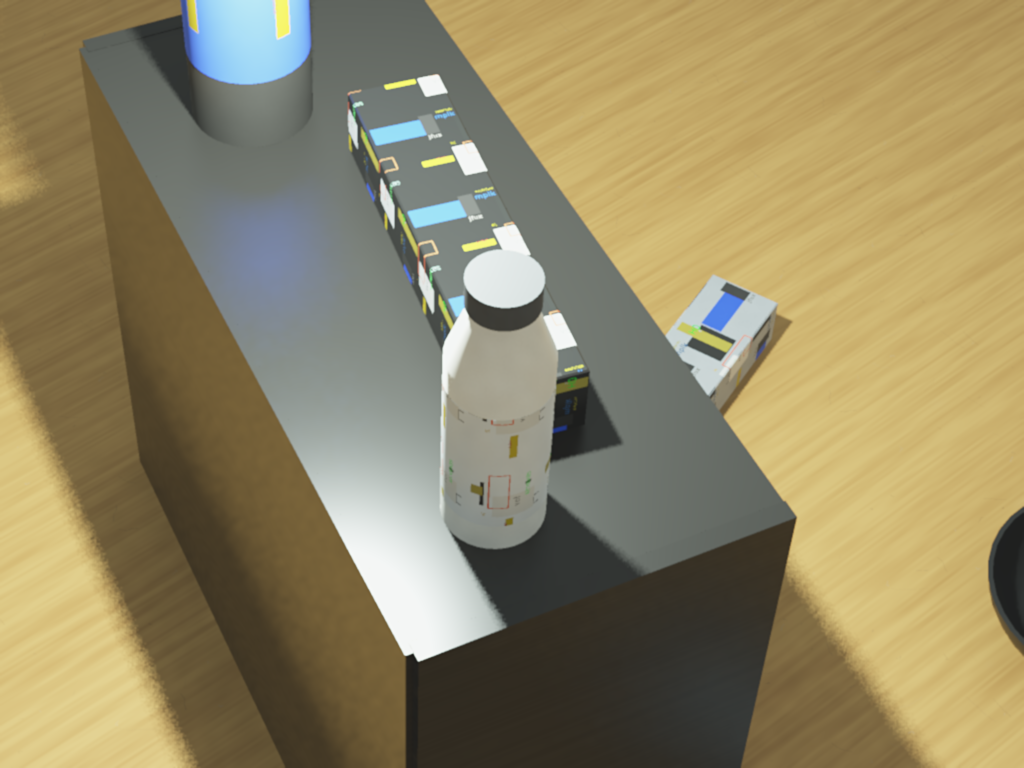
the bottle at 498,404 depth estimate (centimetres) ... 80.2
the spot at 915,353 camera distance (centimetres) ... 140.3
the bottle at 498,404 to the spot at 811,697 straight line (centimetres) ... 48.6
the spot at 911,424 vs the spot at 213,517 nearer ... spot at 213,517
the spot at 260,606 camera range (centimetres) ... 109.1
the spot at 382,27 depth from viewpoint (centimetres) ... 109.1
true distance the spot at 147,32 to the spot at 260,606 (centimetres) ... 30.1
depth reading for the spot at 147,32 (centimetres) ... 108.0
